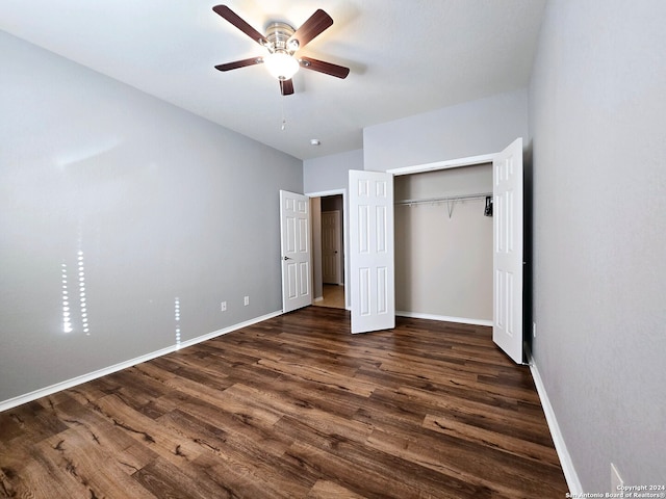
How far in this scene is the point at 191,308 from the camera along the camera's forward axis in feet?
10.1

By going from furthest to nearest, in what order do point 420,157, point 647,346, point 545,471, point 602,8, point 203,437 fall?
point 420,157 > point 203,437 > point 545,471 > point 602,8 > point 647,346

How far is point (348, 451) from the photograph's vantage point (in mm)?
1413

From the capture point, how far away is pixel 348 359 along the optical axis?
254 cm

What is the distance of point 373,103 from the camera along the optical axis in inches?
114

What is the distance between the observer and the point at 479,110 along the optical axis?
113 inches

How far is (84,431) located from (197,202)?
2298mm

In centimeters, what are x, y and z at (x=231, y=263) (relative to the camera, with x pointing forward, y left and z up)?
(356, 140, -19)

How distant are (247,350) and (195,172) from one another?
220cm

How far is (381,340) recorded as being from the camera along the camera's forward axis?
3.01m

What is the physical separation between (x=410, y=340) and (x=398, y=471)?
5.83ft

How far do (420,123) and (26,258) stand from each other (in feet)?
13.0

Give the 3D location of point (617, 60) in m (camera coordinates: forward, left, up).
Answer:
(0.80, -0.89, 0.59)

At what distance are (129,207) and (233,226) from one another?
122cm

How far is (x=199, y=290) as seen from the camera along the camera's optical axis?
10.3 feet

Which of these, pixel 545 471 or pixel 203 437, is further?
pixel 203 437

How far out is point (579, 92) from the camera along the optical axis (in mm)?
1124

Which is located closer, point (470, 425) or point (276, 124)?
point (470, 425)

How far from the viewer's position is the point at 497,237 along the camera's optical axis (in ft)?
8.87

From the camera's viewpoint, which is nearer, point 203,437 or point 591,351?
point 591,351

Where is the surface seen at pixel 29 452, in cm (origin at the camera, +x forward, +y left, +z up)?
(147, 173, -116)

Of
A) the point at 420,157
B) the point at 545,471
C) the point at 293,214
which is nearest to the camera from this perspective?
the point at 545,471

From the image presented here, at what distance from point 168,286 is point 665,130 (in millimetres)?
3490
